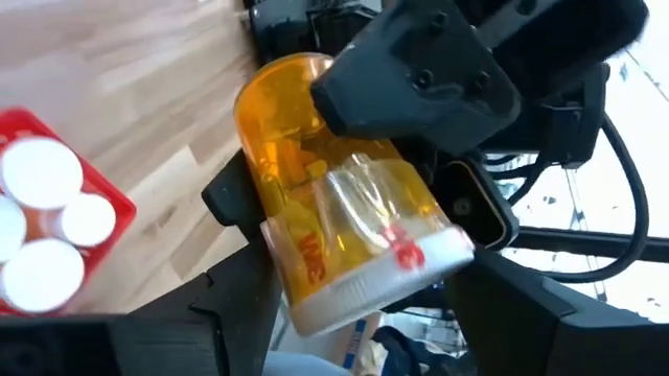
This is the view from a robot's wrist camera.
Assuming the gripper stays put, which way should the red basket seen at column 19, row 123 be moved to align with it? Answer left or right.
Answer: Right.
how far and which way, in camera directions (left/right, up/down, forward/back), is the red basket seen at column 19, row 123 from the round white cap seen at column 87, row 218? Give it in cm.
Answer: 2.5 centimetres left, then 6.2 centimetres up, then 2.4 centimetres back.
